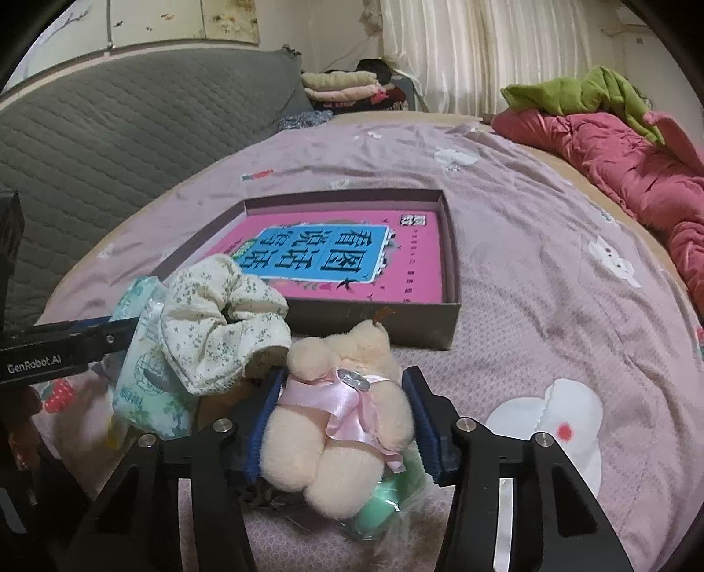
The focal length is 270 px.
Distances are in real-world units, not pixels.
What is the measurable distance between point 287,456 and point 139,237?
52.5 cm

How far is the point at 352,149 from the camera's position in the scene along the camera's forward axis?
0.581 m

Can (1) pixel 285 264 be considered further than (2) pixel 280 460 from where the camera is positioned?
Yes

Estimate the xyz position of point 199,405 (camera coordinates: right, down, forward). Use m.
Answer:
(-0.085, 0.060, 0.132)

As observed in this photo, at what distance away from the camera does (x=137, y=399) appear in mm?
116

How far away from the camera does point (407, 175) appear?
408mm

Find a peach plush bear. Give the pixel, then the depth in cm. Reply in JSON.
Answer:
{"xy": [339, 445], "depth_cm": 8.3}

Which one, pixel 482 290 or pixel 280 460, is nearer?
pixel 280 460

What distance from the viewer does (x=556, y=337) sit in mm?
169

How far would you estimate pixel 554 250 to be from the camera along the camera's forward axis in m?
0.237

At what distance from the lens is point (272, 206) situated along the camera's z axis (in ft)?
1.279

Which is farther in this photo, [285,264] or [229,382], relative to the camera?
[285,264]

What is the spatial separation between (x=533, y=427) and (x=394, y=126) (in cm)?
93.7

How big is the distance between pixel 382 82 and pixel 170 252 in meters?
2.417

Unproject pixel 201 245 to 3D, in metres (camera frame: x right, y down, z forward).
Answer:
(-0.194, -0.074, 0.320)

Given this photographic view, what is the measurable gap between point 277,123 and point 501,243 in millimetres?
1379

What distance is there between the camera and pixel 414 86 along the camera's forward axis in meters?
1.941

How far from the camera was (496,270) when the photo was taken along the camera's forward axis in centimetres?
22.7

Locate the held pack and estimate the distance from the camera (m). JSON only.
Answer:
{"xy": [141, 374], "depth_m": 0.120}
